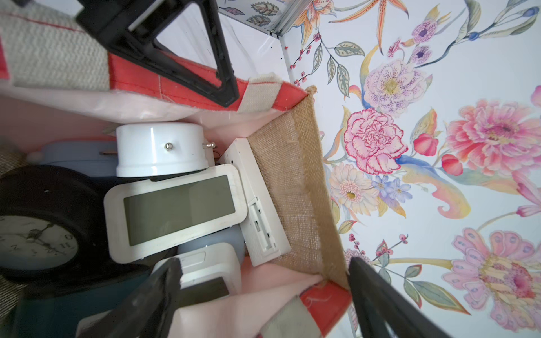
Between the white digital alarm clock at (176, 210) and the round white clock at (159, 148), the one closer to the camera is the round white clock.
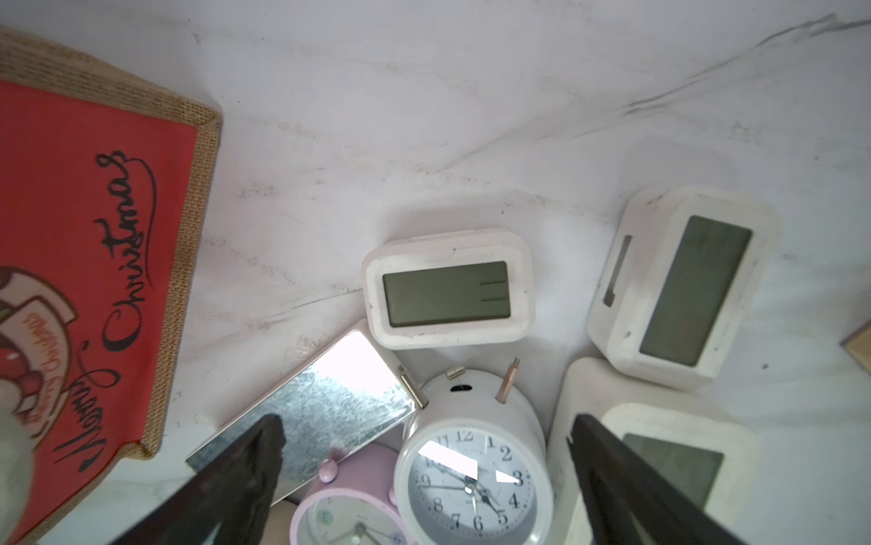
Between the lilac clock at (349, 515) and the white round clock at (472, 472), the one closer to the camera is the white round clock.
